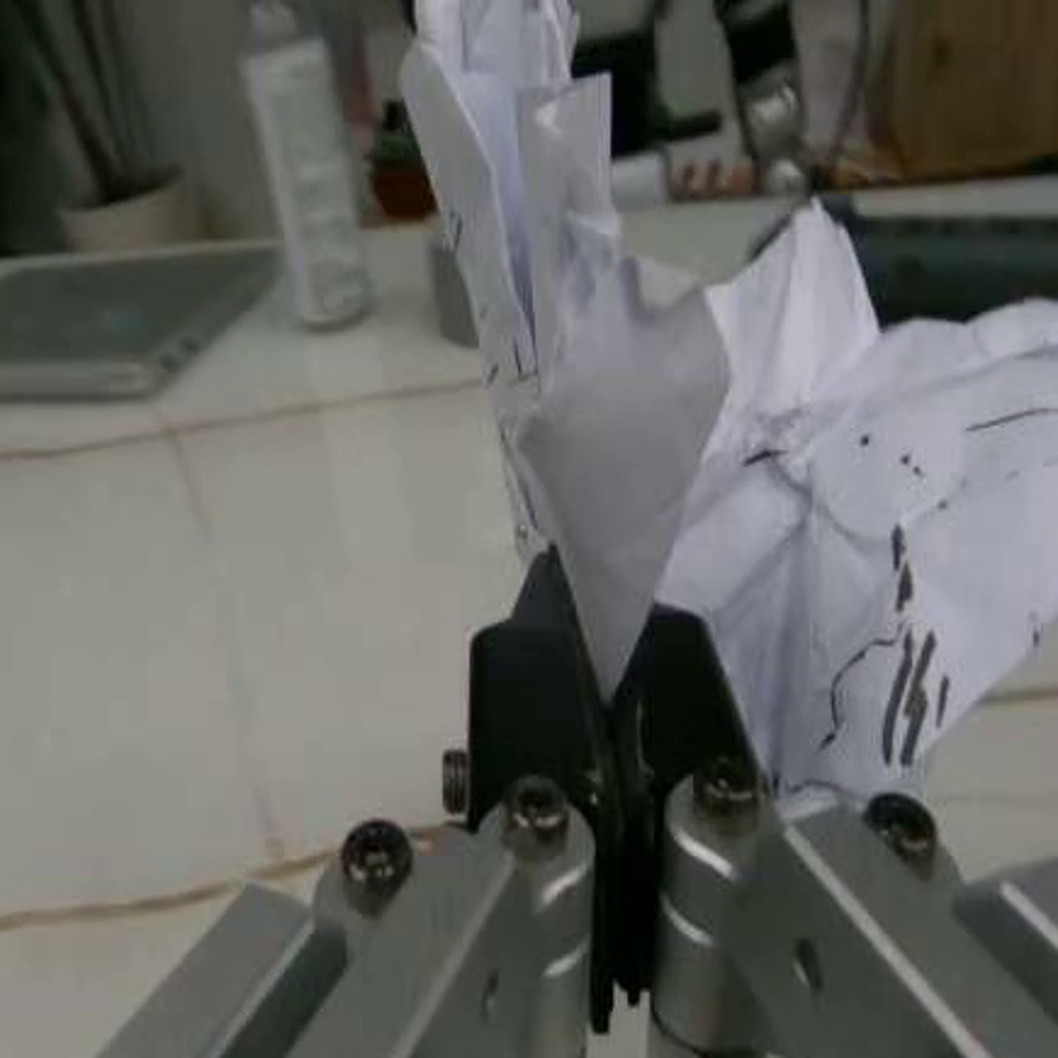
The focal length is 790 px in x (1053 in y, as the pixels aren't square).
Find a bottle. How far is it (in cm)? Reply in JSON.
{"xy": [285, 66], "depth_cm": 48.3}
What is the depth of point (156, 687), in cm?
32.4
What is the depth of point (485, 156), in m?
0.14
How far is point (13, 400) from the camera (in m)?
0.55
